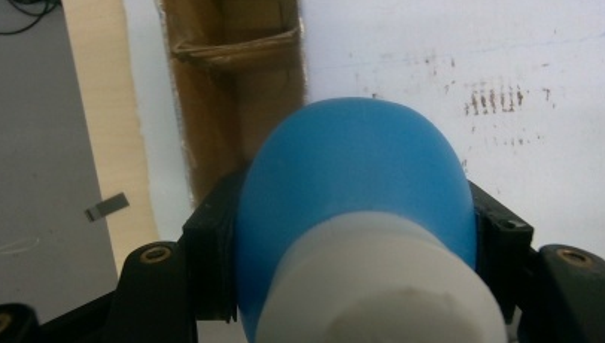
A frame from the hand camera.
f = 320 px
Prompt: What depth does the camera see the surface at x=330, y=212 at?
Response: 7.0cm.

Prompt: Okay, how far behind the surface at x=553, y=106 does the surface at x=73, y=111 sit?
Response: 69.8cm.

Prompt: Which sits in front relative to the camera, the surface at x=595, y=149 or the surface at x=108, y=273?
Response: The surface at x=595, y=149.

Prompt: Depth-wise, which is further back, the surface at x=42, y=281 or the surface at x=218, y=173?
Response: The surface at x=42, y=281.

Prompt: distance from the surface at x=330, y=212 to the surface at x=553, y=106?
Response: 45.7cm.

